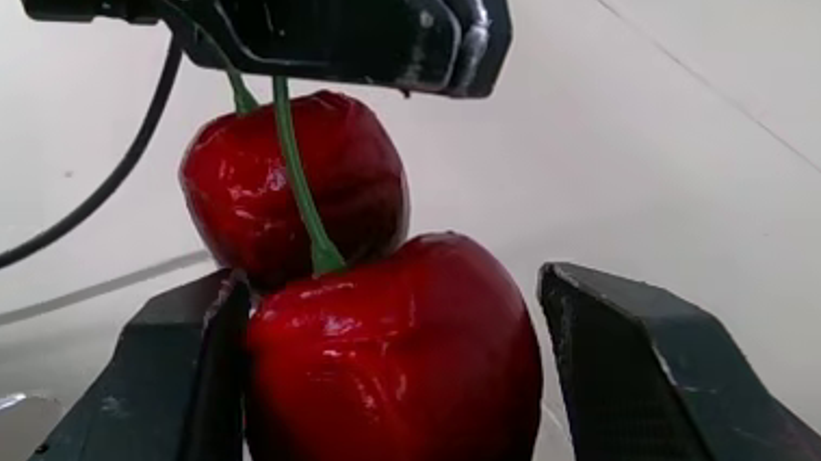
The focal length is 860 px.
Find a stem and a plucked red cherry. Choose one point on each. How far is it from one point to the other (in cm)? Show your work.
Stem: at (328, 258), depth ≈ 9.1 cm
Plucked red cherry: at (395, 377), depth ≈ 7.6 cm
Gap in the image plane ≈ 1.2 cm
Depth gap = 9.1 - 7.6 = 1.5 cm
Straight-line distance = sqrt(gap in the image plane^2 + depth gap^2) = sqrt(1.2^2 + 1.5^2) = 1.9 cm
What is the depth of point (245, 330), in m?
0.086
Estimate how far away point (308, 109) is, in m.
0.096
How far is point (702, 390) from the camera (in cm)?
6.6
